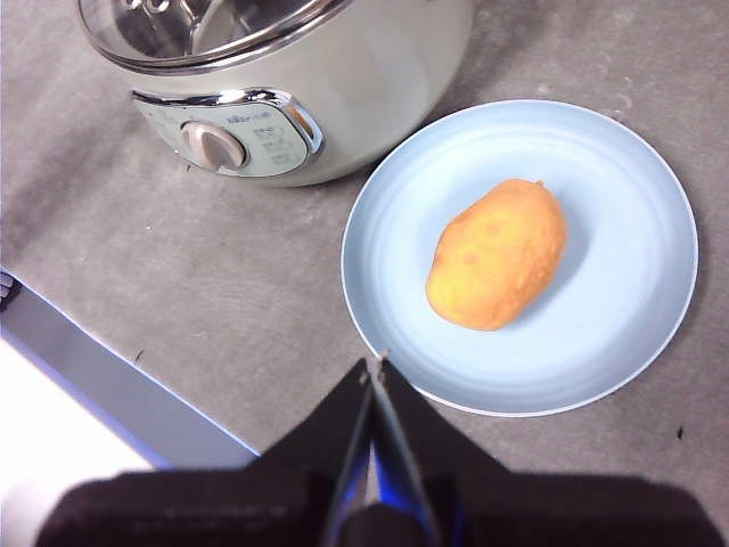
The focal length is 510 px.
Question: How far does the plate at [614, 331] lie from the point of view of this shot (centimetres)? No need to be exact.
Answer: 29 cm

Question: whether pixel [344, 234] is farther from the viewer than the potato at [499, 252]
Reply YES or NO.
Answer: YES

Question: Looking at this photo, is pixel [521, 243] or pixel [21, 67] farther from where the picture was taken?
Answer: Pixel [21, 67]

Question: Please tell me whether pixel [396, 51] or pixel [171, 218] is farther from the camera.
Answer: Pixel [171, 218]

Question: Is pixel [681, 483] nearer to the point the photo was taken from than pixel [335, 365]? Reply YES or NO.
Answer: YES

